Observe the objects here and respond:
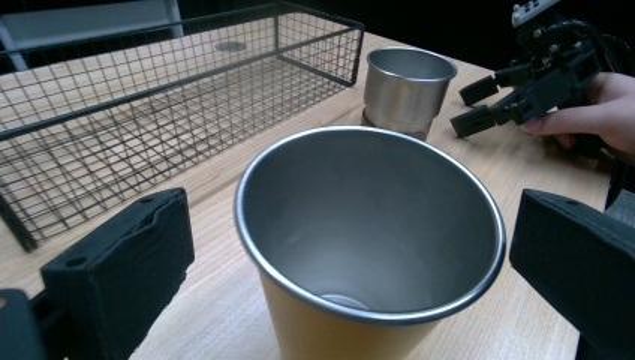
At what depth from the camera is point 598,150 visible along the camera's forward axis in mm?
337

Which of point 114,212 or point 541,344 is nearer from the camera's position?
point 541,344

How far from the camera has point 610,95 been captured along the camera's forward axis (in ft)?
0.983

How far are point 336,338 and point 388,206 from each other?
0.258 feet

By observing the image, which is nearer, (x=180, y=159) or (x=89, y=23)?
(x=180, y=159)

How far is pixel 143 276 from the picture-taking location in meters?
0.067

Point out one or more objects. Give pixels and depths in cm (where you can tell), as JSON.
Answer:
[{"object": "tan outer wall", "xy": [342, 333], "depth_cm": 8.3}, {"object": "black wire basket", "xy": [149, 90]}, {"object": "small dark disc", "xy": [231, 45], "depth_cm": 52.0}]

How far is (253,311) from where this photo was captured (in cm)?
19.2

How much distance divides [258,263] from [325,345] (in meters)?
0.032

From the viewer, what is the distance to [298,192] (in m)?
0.145

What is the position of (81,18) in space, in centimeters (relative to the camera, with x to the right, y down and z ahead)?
(-108.5, -74.2, 148.2)

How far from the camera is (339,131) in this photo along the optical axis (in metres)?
0.139

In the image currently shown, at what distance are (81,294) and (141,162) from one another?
0.261m

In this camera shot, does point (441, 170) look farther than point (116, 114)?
No

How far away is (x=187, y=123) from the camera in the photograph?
1.110ft

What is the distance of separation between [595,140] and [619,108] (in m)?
0.053

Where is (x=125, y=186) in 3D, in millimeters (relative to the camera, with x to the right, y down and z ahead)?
(-155, 5, 261)

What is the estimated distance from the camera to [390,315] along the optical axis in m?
0.076
